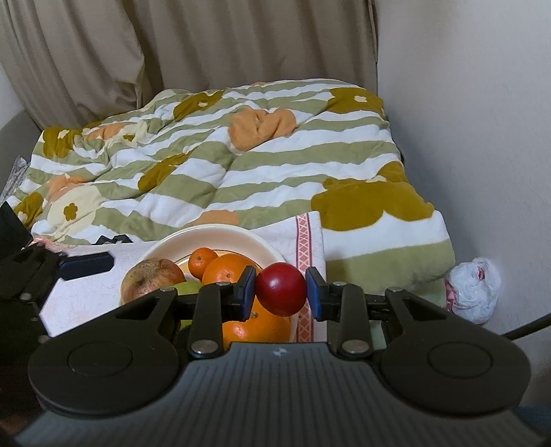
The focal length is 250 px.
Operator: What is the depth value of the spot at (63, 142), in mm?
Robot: 826 millimetres
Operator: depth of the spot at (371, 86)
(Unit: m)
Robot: 1.074 metres
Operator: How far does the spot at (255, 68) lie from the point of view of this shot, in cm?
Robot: 114.2 centimetres
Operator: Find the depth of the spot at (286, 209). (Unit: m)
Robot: 0.497 metres
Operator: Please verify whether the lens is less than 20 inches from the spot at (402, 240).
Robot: yes
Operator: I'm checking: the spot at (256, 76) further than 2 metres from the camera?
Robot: no
